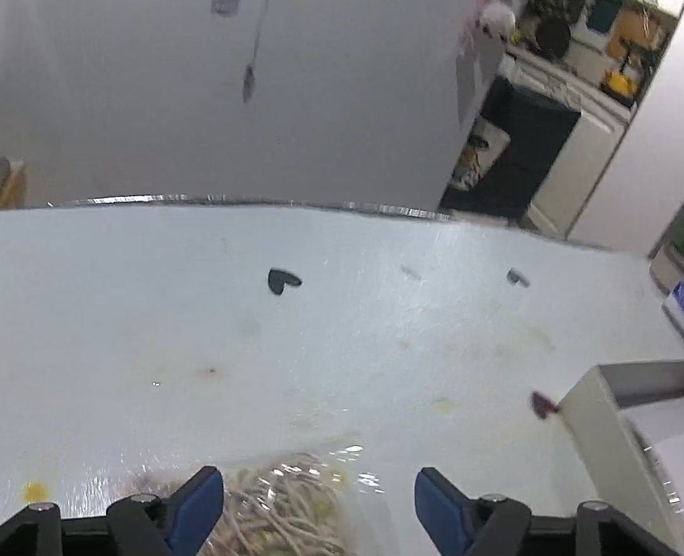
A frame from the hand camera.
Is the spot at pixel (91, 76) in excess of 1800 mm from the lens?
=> No.
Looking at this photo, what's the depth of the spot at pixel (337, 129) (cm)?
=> 107.2 cm.
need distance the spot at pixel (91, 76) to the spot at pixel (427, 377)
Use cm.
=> 90.0 cm.
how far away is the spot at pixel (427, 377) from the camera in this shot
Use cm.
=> 32.2 cm.
